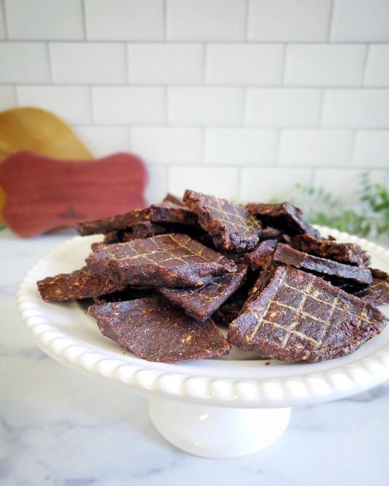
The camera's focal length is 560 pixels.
What's the real length of the dark brown jerky piece at column 303, row 319, longest dimension? A rough figure will do. Spell it out.
Four inches

What depth would a depth sensor at the camera report for the dark brown jerky piece at column 303, row 319? A rough figure will do. Spell it out.
Thirteen inches

